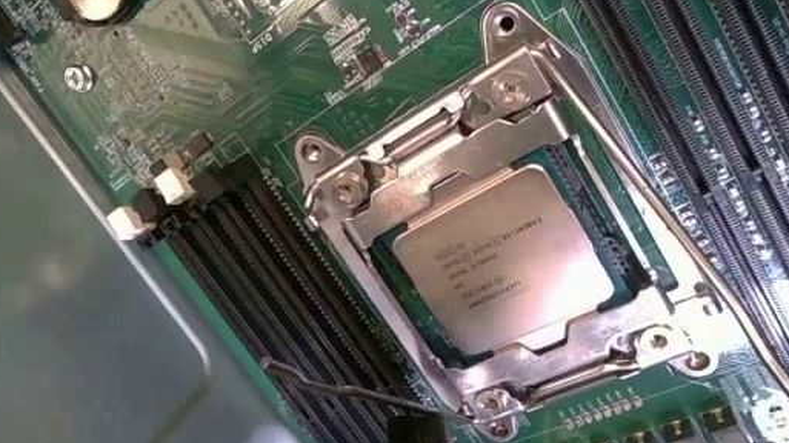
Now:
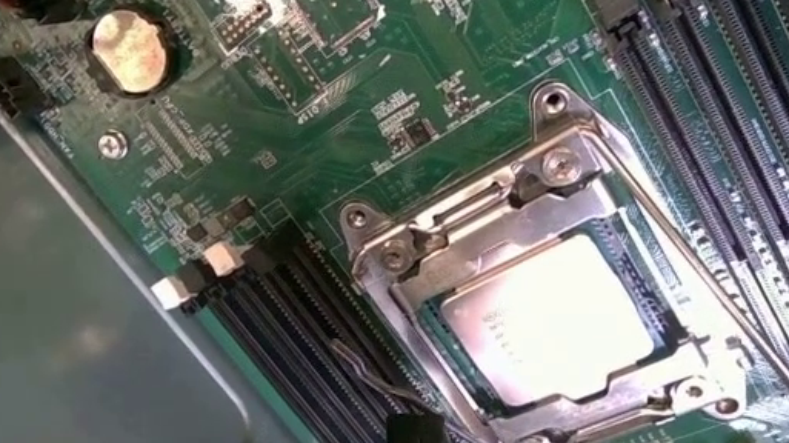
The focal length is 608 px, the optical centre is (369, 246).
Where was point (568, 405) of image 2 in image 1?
[526, 355]
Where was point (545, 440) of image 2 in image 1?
[505, 394]
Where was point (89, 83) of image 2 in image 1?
[55, 14]
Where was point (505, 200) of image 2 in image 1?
[454, 128]
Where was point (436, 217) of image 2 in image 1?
[385, 147]
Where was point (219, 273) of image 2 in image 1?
[169, 201]
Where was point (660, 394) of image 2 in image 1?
[624, 346]
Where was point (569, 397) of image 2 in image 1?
[528, 347]
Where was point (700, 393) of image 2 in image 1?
[665, 343]
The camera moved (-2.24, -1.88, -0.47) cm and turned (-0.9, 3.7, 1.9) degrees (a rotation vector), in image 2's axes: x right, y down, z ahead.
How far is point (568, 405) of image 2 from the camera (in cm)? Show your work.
Match in image 1: (526, 355)
Lens distortion: small
With the camera's turn undone = (526, 355) rotated by (0.9, -3.7, -1.9) degrees = (488, 339)
Parallax in x = 488 - 568 = -80 px
Pixels from centre = 488 - 369 = 119 px
Depth = (focal length * move right - pixels from centre * move ahead) / parallax = (608 * (-2.24) - 119 * (-0.47)) / (-80) = (-1361.92 - (-55.93)) / (-80) = -1305.99 / (-80) = 16.3 cm
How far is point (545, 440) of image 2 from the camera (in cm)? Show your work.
Match in image 1: (505, 394)
Lens distortion: small
With the camera's turn undone = (505, 394) rotated by (0.9, -3.7, -1.9) degrees = (468, 378)
Parallax in x = 468 - 545 = -77 px
Pixels from centre = 468 - 369 = 99 px
Depth = (focal length * move right - pixels from centre * move ahead) / parallax = (608 * (-2.24) - 99 * (-0.47)) / (-77) = (-1361.92 - (-46.53)) / (-77) = -1315.39 / (-77) = 17.1 cm
